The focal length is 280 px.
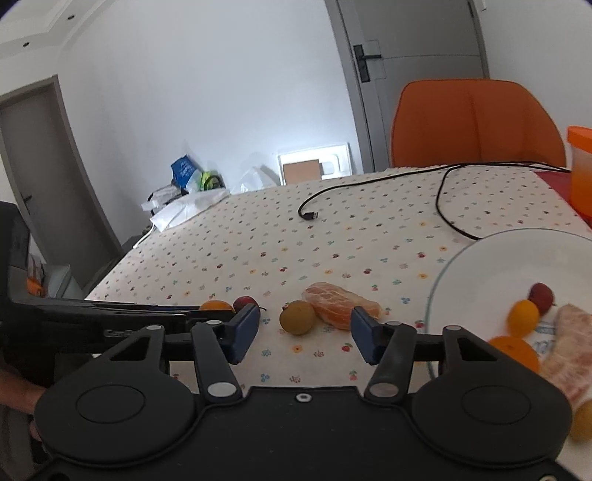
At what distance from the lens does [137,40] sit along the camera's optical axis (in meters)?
1.397

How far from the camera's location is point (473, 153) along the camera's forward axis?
1.872 ft

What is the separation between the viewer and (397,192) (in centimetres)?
38.7

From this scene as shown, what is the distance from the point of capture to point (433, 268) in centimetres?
23.3

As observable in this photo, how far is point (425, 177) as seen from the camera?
1.356ft

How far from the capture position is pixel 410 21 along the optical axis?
1.087 metres

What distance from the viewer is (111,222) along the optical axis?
2335mm

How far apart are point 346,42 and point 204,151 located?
48.35 inches

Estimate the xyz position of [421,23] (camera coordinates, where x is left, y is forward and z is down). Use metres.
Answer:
(-0.668, 1.077, -1.248)

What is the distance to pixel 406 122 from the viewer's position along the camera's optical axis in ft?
1.849

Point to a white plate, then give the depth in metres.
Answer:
[481, 266], 0.176 metres

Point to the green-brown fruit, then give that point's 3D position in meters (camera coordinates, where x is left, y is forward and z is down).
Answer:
(297, 317), at (0.005, 0.201, 0.054)

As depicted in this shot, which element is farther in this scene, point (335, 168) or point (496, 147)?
point (335, 168)

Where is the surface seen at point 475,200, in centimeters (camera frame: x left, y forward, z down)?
(-22.8, 31.4, -5.8)

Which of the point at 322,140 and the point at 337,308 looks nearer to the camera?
the point at 337,308

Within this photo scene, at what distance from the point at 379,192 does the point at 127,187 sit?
256.2 centimetres

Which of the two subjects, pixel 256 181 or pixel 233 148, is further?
pixel 233 148

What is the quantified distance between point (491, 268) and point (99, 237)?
2.979 m

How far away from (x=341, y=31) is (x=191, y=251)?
152.4cm
